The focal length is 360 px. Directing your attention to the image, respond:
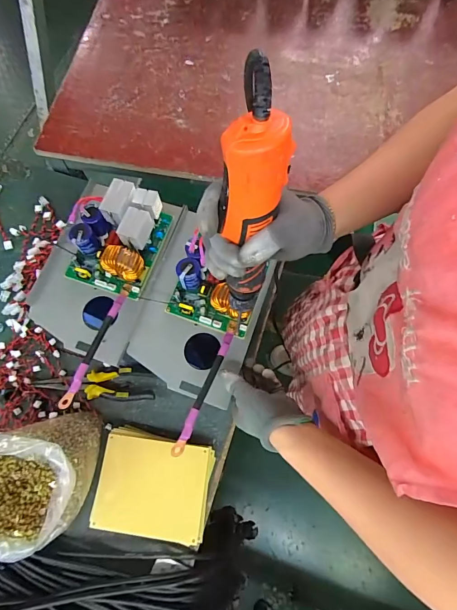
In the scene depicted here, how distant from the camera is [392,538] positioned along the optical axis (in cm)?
31.6

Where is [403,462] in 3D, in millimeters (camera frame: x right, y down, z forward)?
(104, 94, 220)

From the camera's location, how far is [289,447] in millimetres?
397

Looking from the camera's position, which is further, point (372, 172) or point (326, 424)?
point (326, 424)

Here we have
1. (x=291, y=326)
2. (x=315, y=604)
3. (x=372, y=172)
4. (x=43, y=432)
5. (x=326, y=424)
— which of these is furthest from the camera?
(x=315, y=604)

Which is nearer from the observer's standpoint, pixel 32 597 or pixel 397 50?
pixel 32 597

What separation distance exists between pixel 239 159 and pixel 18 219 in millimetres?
599

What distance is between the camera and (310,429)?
404 mm

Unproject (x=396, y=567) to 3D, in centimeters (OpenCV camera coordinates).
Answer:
(13.9, 21.7, 30.8)

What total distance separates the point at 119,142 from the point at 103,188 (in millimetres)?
108

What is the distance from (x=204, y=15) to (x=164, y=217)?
51.2 centimetres

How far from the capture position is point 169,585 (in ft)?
1.602

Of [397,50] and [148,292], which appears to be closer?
[148,292]

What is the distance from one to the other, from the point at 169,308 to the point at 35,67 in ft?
2.773

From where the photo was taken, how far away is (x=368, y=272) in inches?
13.22

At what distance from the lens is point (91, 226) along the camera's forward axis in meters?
0.528

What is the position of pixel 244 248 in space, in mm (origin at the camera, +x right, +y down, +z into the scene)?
(13, -47, 297)

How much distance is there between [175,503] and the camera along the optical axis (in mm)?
525

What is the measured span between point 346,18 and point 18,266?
0.828m

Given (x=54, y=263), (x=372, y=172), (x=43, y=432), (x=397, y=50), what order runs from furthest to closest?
(x=397, y=50) > (x=54, y=263) > (x=43, y=432) > (x=372, y=172)

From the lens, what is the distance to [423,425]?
210mm

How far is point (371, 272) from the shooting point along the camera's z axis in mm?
330

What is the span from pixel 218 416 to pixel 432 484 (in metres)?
0.407
